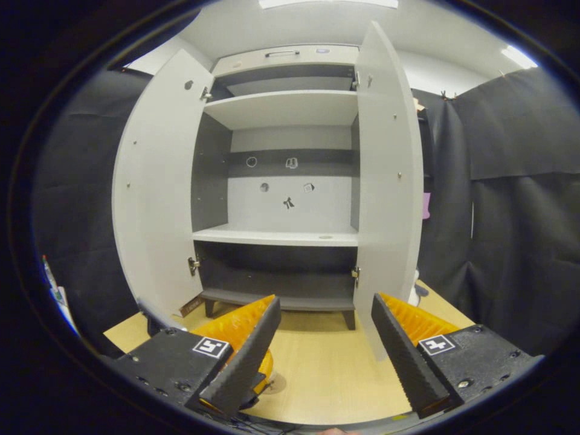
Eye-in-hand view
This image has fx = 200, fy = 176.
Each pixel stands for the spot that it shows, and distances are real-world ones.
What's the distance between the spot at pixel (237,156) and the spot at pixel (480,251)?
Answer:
About 136.1 cm, straight-line.
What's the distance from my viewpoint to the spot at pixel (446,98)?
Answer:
Somewhere near 69.9 cm.
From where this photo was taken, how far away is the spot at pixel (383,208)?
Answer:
29.1 cm, roughly.
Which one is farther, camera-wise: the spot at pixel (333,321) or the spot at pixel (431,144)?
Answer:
I'd go with the spot at pixel (431,144).
